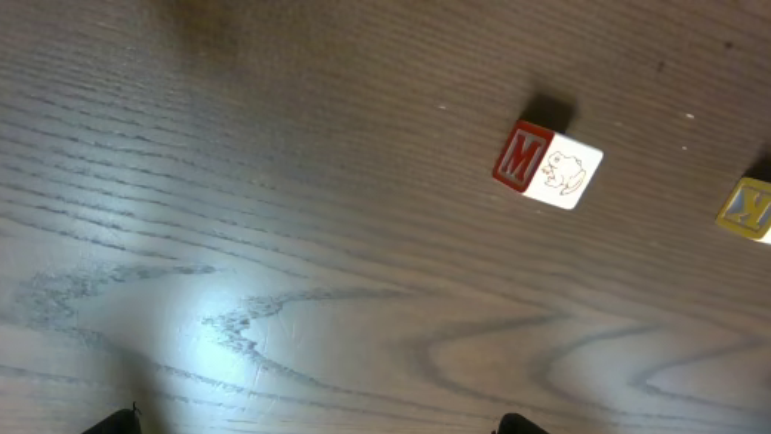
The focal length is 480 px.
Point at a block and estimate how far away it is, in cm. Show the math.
Pixel: (546, 165)
Endpoints: (504, 148), (588, 184)
Apparent size = √((588 - 504)² + (184 - 148)²) = 91 px
Real size ≈ 4.2 cm
Distance = focal length × real size / apparent size = 480 × 4.2 / 91 = 22.2 cm
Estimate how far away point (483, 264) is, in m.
0.269
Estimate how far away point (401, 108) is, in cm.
21.8
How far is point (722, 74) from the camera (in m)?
0.247
